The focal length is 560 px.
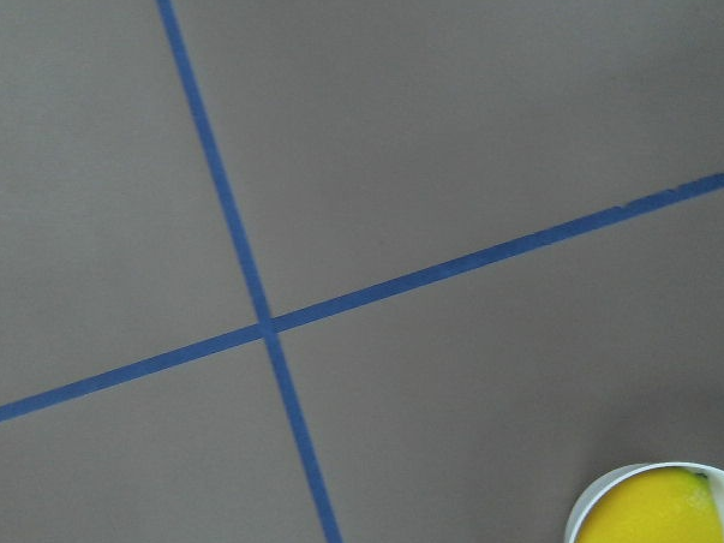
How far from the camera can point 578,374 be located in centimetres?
34.0

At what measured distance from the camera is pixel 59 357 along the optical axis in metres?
0.375

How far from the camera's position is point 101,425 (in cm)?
36.8

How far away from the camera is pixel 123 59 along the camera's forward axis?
15.21 inches

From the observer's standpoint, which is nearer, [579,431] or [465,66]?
[579,431]

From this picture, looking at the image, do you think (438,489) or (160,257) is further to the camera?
(160,257)

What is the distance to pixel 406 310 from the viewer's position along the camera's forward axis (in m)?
0.354

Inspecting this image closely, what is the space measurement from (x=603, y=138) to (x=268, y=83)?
0.219m

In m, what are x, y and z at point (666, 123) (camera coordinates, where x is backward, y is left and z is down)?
(-0.346, -0.189, -0.092)

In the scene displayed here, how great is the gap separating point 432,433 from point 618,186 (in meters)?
0.192

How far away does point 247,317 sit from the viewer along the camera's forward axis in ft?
1.194

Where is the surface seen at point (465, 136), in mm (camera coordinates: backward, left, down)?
(-358, -66, -86)

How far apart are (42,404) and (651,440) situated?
1.284 ft

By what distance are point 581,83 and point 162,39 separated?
0.280m

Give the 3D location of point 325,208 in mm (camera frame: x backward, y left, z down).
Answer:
(-364, 23, -41)

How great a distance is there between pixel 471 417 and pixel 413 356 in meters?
0.051

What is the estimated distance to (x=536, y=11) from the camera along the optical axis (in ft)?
1.180

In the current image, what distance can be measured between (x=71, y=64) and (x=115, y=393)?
0.755 ft

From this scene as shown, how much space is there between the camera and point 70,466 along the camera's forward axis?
36.8cm

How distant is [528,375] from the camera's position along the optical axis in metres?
0.343

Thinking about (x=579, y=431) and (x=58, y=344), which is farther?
(x=58, y=344)
